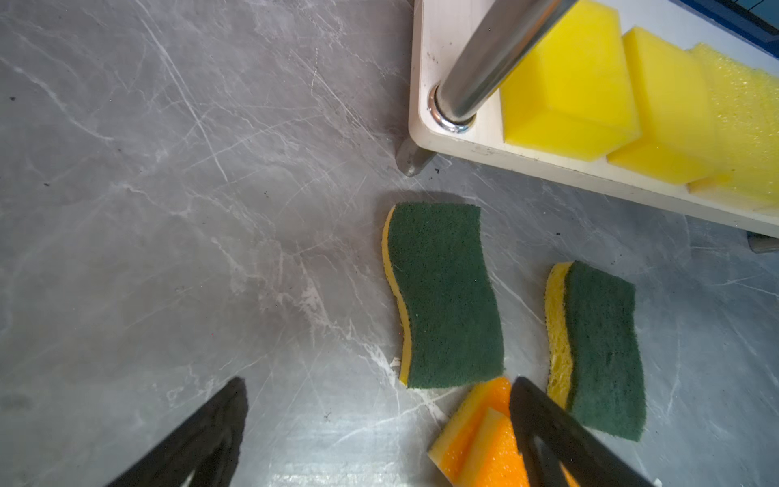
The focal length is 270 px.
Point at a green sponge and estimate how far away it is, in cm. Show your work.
Position in the image: (431, 240)
Endpoints: (397, 299), (490, 285)
Span in the image = √((490 − 397)² + (299 − 285)²) = 94 px
True span ≈ 6.6 cm
Distance = focal length × true span ÷ span in the image = 270 × 6.6 ÷ 94 = 19.0 cm
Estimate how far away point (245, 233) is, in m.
0.17
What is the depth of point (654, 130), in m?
0.17
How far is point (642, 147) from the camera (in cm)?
16.9
